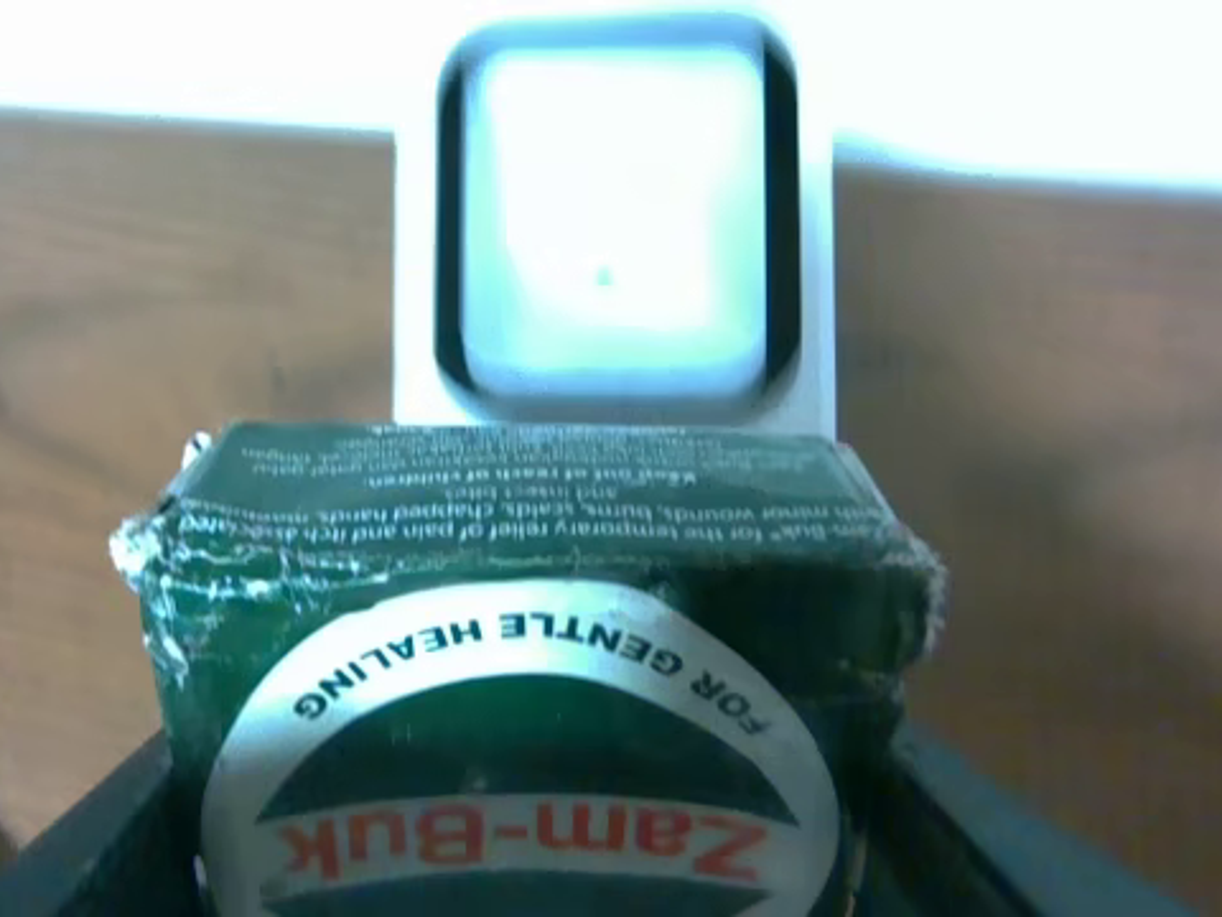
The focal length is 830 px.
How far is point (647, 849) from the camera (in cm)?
6.9
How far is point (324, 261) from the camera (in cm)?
26.1
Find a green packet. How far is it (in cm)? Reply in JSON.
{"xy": [533, 645], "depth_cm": 6.4}
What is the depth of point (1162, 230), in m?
0.24
